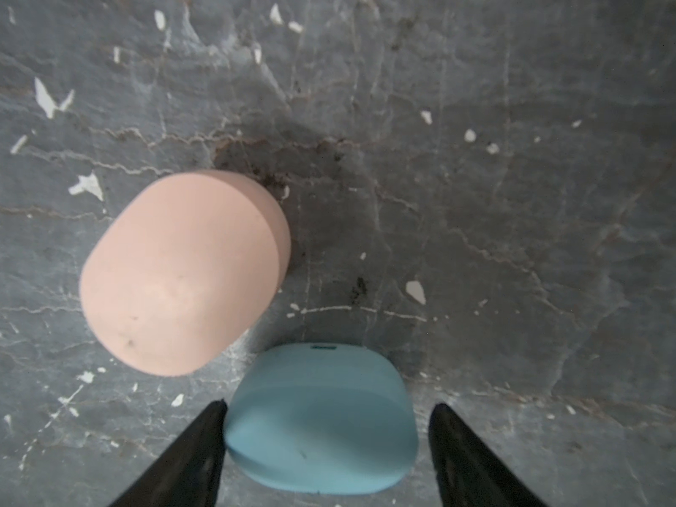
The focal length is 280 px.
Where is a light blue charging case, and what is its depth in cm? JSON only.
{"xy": [320, 432], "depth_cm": 7.8}
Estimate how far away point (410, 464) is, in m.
0.084
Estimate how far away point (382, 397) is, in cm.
8.2
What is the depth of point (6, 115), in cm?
8.5
